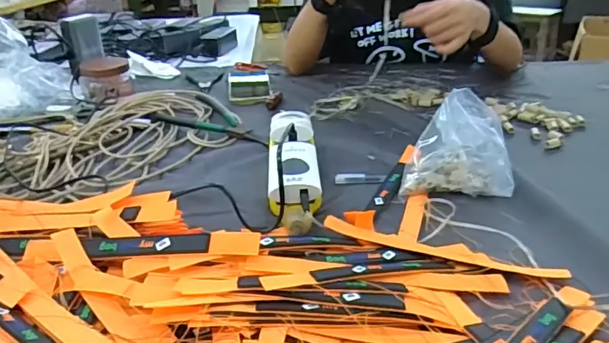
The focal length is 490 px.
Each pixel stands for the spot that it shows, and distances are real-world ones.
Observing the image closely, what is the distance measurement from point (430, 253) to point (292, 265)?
5.50 inches

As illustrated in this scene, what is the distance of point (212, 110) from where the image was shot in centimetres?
83.6

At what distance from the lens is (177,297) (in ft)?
1.28

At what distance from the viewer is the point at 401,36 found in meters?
1.00

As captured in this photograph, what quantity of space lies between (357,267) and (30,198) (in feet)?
1.30

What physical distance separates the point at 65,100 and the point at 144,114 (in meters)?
0.18

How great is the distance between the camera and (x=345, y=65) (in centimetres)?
101.2

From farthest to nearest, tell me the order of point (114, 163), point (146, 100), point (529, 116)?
1. point (146, 100)
2. point (529, 116)
3. point (114, 163)

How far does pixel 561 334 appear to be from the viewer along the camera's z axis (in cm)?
36.4

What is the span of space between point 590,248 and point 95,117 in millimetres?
675

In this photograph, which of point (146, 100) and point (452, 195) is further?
point (146, 100)

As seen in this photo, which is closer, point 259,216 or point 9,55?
point 259,216

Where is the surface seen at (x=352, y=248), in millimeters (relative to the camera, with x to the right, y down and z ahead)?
(45, 73, 465)

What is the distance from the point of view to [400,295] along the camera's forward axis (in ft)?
1.29

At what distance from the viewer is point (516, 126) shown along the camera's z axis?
73.5 centimetres

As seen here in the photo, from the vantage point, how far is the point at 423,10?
723mm

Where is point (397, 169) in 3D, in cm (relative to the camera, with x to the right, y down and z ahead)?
(11.6, -0.2, 61.7)

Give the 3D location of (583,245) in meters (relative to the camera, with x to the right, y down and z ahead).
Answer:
(0.272, 0.072, 0.482)

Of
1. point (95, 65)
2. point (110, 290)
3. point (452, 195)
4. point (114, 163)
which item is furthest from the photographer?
point (95, 65)

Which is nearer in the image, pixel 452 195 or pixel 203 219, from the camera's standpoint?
pixel 203 219

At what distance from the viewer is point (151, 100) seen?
847 mm

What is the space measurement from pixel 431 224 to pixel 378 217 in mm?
57

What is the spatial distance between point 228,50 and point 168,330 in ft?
3.11
